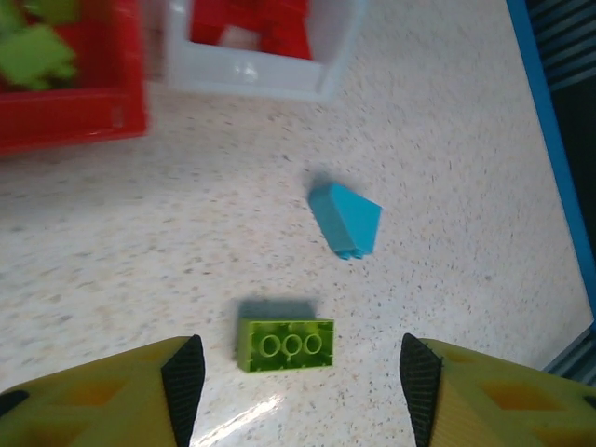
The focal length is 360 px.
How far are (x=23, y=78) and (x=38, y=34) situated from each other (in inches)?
0.95

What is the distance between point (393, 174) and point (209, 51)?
0.631 ft

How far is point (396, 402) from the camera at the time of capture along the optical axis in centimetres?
29.9

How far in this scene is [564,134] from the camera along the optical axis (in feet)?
1.667

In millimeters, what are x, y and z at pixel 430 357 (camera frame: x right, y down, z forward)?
(29, 29, 78)

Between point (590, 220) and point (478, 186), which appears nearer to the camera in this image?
point (478, 186)

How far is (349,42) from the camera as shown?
23.9cm

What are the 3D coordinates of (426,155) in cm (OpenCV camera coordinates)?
(12.7, -6.7, 35.6)

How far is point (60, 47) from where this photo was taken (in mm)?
181

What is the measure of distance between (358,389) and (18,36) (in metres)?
0.306

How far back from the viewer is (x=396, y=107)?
1.124 feet

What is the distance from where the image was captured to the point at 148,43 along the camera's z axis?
236mm

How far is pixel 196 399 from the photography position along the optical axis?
9.2cm

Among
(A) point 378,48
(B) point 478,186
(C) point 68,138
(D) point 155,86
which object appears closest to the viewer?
(C) point 68,138

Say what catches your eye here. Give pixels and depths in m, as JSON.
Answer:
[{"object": "worktop", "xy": [141, 252], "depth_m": 0.219}, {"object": "blue lego", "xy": [346, 221], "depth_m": 0.259}, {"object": "lime green lego", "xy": [286, 345], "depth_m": 0.242}]

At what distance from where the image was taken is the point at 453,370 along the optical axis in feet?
0.230

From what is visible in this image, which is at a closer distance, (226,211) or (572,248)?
(226,211)

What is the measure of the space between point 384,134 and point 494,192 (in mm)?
164
